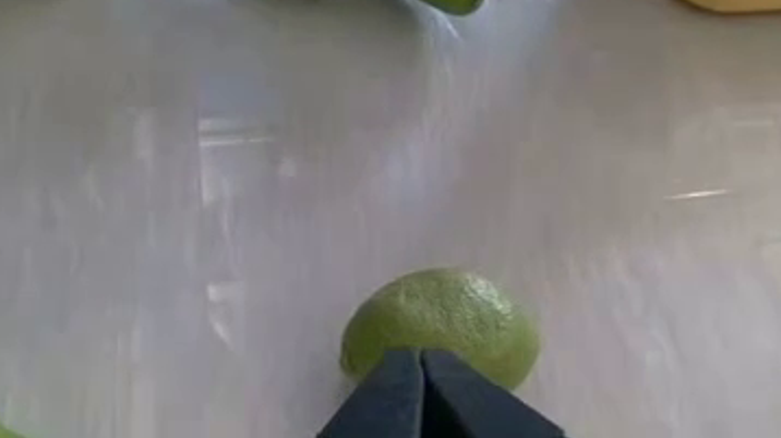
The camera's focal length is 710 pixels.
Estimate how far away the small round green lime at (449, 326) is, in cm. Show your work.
Physical size: about 5.8 cm
Edges: (349, 322), (536, 330)
Apparent size = sqrt((536 - 349)^2 + (330 - 322)^2) = 187 px
Depth = focal length * physical size / apparent size = 710 * 5.8 / 187 = 22.0 cm
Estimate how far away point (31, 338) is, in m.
0.235
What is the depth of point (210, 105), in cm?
30.5
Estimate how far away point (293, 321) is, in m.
0.245
